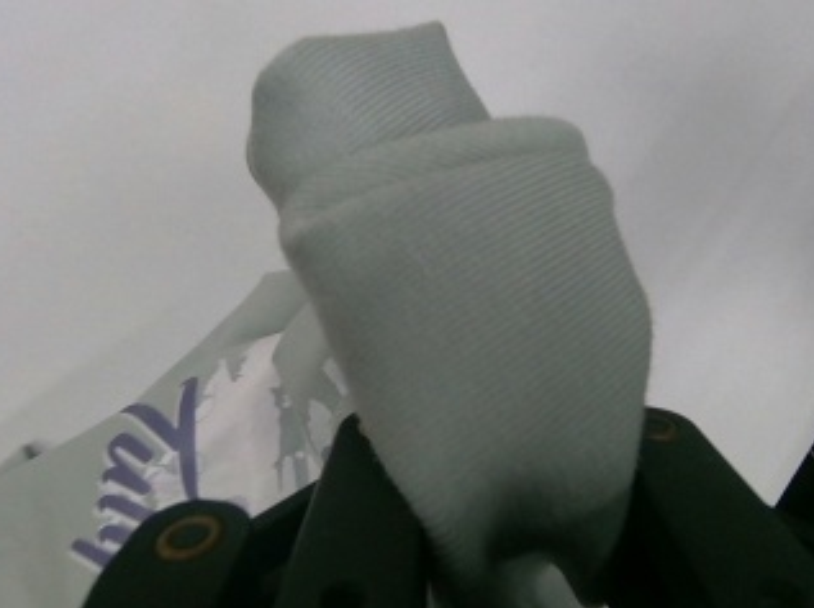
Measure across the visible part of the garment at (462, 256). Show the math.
Actual size: about 7.3 cm
Endpoints: (367, 35), (596, 567)
Size in pixels = sqrt((596 - 367)^2 + (567 - 35)^2) = 579 px
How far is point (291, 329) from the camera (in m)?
0.250
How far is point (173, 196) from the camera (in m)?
0.249
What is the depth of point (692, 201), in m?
0.279
